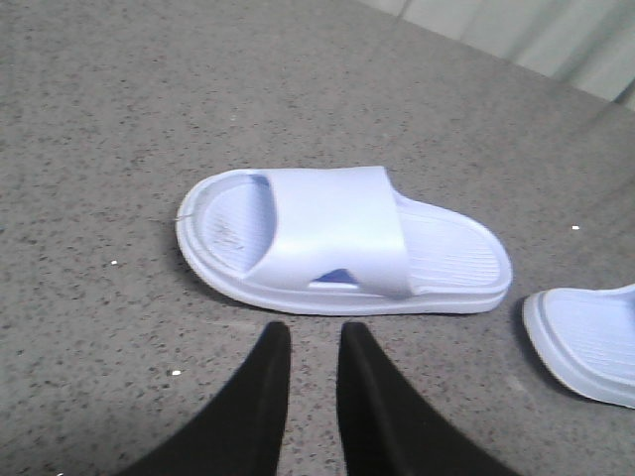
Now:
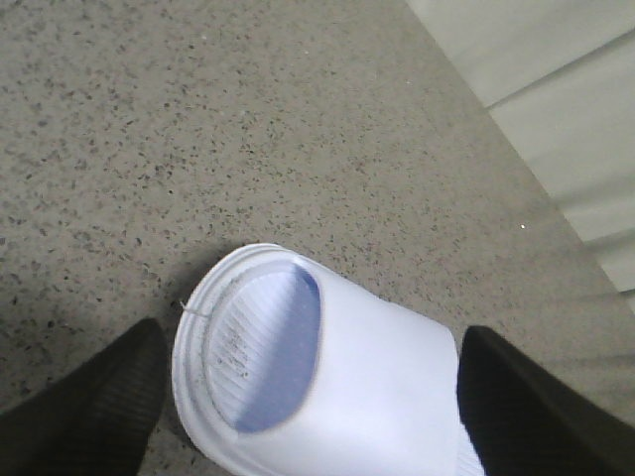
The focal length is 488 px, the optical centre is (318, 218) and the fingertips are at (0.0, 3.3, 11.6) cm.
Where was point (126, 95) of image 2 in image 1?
[92, 127]
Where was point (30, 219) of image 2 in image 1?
[65, 216]
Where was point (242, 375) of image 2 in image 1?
[239, 248]
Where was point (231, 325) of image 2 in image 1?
[215, 222]
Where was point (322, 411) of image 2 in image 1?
[289, 243]
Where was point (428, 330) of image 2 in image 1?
[360, 174]
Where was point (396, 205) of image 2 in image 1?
[335, 118]
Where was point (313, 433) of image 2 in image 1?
[289, 255]
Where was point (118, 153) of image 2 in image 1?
[102, 162]
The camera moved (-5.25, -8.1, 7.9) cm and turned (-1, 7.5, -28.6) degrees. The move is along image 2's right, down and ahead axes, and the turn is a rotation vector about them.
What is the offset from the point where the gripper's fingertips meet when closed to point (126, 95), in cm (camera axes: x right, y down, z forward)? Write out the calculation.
Match in image 1: (92, 127)
Lens distortion: small
Without the rotation = (92, 127) rotated by (1, -7.5, 28.6) degrees = (91, -8)
Parallax in y = -8 - 95 = -103 px
Pixels from centre = -8 - 218 = -226 px
Depth = (focal length · move down - pixels from centre · move ahead) / parallax = (488 · (-8.1) - (-226) · 7.9) / (-103) = (-3952.8 - (-1785.4)) / (-103) = -2167.4 / (-103) = 21.0 cm
Right of the camera = (x - centre x) · depth / focal length = (126 - 318) · 21.0 / 488 = -8.3 cm
Down from the camera = (y - centre y) · depth / focal length = (95 - 218) · 21.0 / 488 = -5.3 cm
From the fingertips = (right, down, depth) - fingertips = (-8.3, -5.3, 21.0) - (0.0, 3.3, 11.6) = (-8.3, -8.6, 9.4) cm
Would the fingertips close on that exact spot? no
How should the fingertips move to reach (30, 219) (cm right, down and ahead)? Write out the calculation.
Match in image 1: (65, 216)
Lens distortion: small
Without the rotation = (65, 216) rotated by (1, -7.5, 28.6) degrees = (17, 60)
Parallax in y = 60 - 219 = -159 px
Pixels from centre = 60 - 218 = -158 px
Depth = (focal length · move down - pixels from centre · move ahead) / parallax = (488 · (-8.1) - (-158) · 7.9) / (-159) = (-3952.8 - (-1248.2)) / (-159) = -2704.6 / (-159) = 17.0 cm
Right of the camera = (x - centre x) · depth / focal length = (30 - 318) · 17.0 / 488 = -10.0 cm
Down from the camera = (y - centre y) · depth / focal length = (219 - 218) · 17.0 / 488 = 0.0 cm
From the fingertips = (right, down, depth) - fingertips = (-10.0, 0.0, 17.0) - (0.0, 3.3, 11.6) = (-10.0, -3.3, 5.4) cm
Would the fingertips close on that exact spot? no
